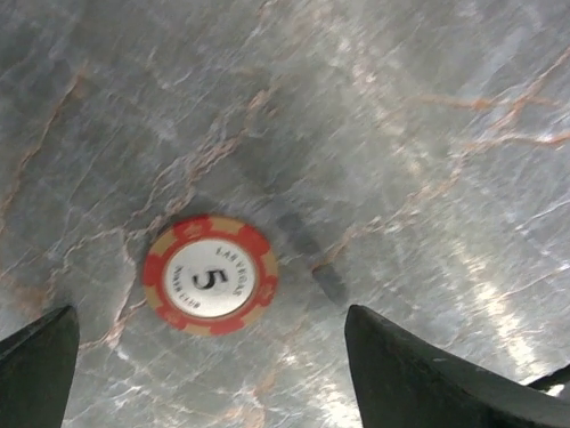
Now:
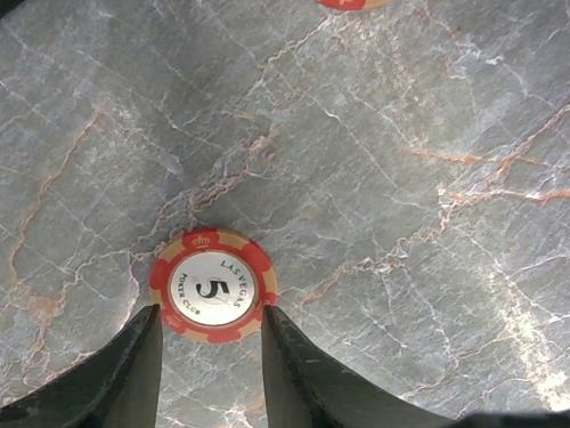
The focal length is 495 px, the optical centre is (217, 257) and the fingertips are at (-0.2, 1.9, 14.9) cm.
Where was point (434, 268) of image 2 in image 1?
[446, 223]
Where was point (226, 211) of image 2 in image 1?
[226, 178]
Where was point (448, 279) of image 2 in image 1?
[460, 233]
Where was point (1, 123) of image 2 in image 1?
out of view
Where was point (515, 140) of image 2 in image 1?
[526, 80]
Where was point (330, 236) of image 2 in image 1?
[337, 197]
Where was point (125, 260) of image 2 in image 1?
[119, 240]
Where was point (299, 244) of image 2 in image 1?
[306, 208]
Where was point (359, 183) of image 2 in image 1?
[367, 136]
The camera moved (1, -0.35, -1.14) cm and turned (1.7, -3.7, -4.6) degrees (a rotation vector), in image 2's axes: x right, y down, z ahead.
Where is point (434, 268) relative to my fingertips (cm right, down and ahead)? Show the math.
In image 1: (446, 223)
Lens distortion: small
With the camera's turn undone = (446, 223) rotated by (-1.7, 3.7, 4.6) degrees = (487, 257)
Shift in x = 487 - 434 = 53 px
Pixels from centre = 487 - 217 = 270 px
Depth = (focal length * move right - pixels from centre * move ahead) / shift = (495 * 1 - 270 * (-1.14)) / 53 = (495 - (-307.8)) / 53 = 802.8 / 53 = 15.1 cm
Right of the camera = (x - centre x) * depth / focal length = (434 - 217) * 15.1 / 495 = 6.6 cm
Down from the camera = (y - centre y) * depth / focal length = (268 - 257) * 15.1 / 495 = 0.3 cm
Offset = (right, down, depth) - fingertips = (6.6, 0.3, 15.1) - (-0.2, 1.9, 14.9) = (6.8, -1.6, 0.2) cm
Would the fingertips close on that exact spot? no
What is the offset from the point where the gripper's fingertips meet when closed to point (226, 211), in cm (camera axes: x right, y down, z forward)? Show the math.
In image 1: (226, 178)
Lens distortion: small
With the camera's turn undone = (226, 178) rotated by (-1.7, 3.7, 4.6) degrees = (264, 195)
Shift in x = 264 - 226 = 38 px
Pixels from centre = 264 - 217 = 47 px
Depth = (focal length * move right - pixels from centre * move ahead) / shift = (495 * 1 - 47 * (-1.14)) / 38 = (495 - (-53.58)) / 38 = 548.58 / 38 = 14.4 cm
Right of the camera = (x - centre x) * depth / focal length = (226 - 217) * 14.4 / 495 = 0.3 cm
Down from the camera = (y - centre y) * depth / focal length = (211 - 257) * 14.4 / 495 = -1.3 cm
Offset = (right, down, depth) - fingertips = (0.3, -1.3, 14.4) - (-0.2, 1.9, 14.9) = (0.5, -3.2, -0.5) cm
Would the fingertips close on that exact spot? no
